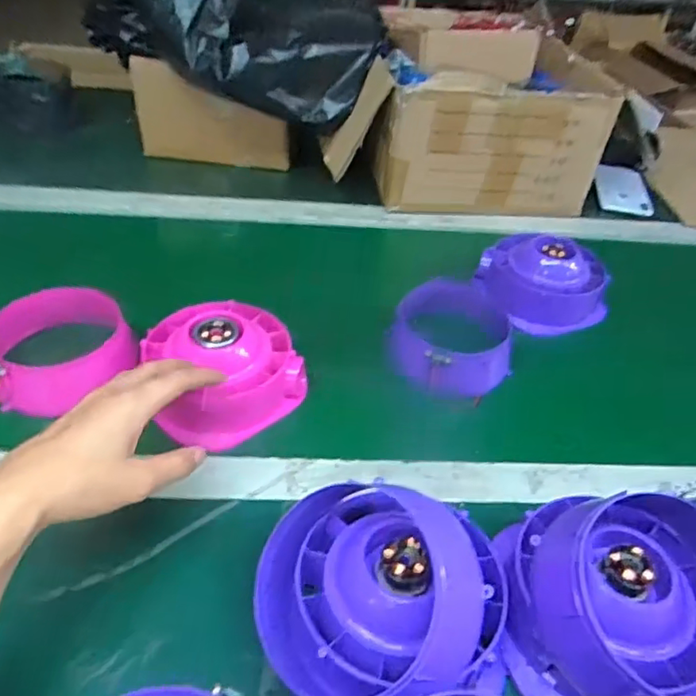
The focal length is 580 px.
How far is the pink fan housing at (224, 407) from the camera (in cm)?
51.8
